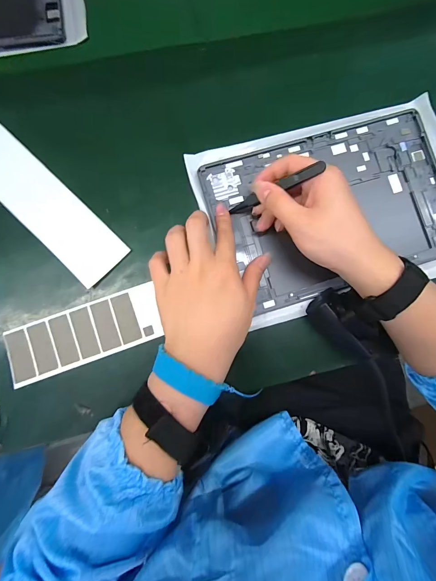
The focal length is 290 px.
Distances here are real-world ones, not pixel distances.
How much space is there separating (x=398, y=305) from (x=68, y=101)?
39.2 centimetres

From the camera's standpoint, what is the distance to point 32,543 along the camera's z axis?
241 millimetres

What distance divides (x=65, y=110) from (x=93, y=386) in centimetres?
29.5

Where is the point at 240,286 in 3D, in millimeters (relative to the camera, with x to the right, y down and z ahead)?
(21, -5, 259)

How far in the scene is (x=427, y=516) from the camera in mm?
227

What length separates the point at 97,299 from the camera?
1.022 ft

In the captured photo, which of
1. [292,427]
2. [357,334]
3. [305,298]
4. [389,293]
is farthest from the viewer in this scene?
[292,427]

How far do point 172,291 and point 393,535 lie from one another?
23.3 cm

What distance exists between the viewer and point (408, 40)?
308mm

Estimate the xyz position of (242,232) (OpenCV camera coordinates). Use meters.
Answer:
(0.028, -0.063, 0.305)

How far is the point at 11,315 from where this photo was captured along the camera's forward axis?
0.314 metres

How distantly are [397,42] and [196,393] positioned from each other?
43.8 centimetres

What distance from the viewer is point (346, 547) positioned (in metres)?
0.213

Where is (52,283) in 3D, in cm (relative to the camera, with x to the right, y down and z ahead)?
(-16.8, -1.0, 31.1)

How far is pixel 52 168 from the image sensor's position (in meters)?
0.316

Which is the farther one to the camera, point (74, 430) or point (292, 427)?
point (292, 427)

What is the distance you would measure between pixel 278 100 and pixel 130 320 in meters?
0.299

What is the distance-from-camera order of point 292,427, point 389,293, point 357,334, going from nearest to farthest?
1. point 389,293
2. point 357,334
3. point 292,427

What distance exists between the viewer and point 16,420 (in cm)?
31.1

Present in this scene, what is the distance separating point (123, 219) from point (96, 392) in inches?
7.03

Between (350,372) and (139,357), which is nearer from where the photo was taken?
(139,357)

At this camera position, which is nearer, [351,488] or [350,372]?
[351,488]

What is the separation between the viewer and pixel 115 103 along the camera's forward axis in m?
0.316
